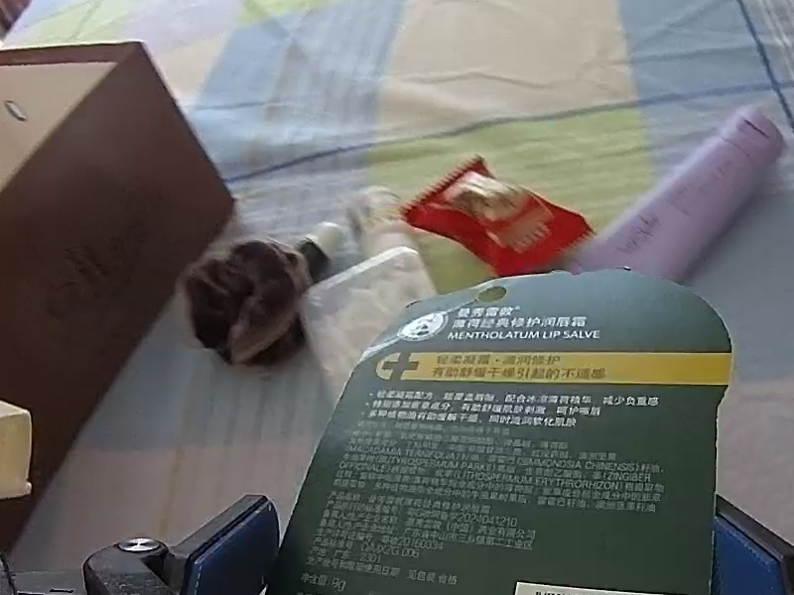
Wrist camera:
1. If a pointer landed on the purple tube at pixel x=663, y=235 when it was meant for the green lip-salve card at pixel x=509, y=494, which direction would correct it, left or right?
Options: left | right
left
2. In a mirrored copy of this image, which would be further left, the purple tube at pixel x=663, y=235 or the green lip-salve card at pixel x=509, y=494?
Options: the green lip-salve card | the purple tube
the purple tube
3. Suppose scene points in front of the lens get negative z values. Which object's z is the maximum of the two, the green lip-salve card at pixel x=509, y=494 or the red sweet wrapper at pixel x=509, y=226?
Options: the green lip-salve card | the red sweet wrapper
the green lip-salve card
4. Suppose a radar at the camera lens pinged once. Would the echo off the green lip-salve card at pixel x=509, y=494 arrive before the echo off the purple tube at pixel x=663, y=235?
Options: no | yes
yes
